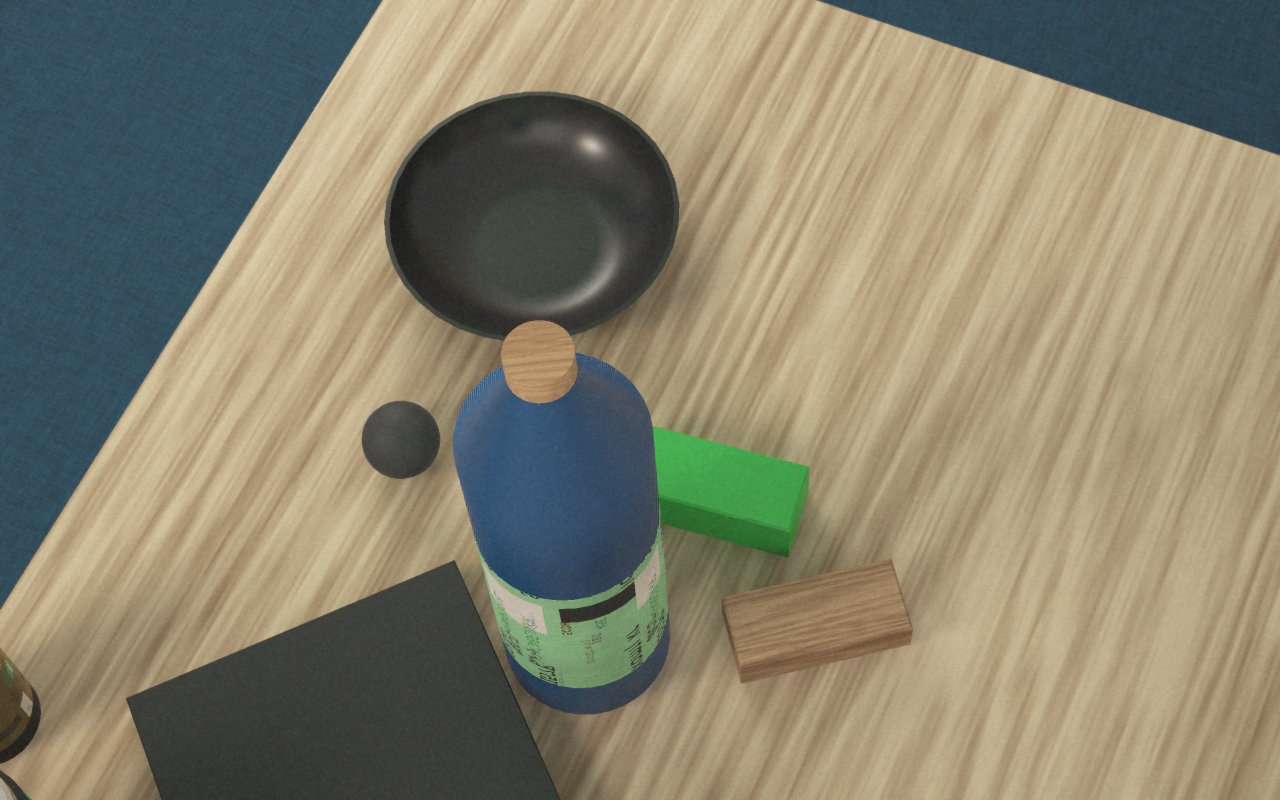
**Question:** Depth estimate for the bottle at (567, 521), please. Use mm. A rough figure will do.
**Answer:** 944

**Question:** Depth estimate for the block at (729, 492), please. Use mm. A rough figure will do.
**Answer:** 1168

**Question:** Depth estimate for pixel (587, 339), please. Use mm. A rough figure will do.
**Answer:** 1256

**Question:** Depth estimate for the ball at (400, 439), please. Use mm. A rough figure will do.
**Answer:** 1185

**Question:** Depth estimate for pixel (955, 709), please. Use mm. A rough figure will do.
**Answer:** 1144

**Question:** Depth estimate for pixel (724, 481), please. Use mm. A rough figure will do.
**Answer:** 1171

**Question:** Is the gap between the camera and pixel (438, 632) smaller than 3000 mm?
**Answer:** yes

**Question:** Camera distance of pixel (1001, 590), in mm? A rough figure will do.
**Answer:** 1174

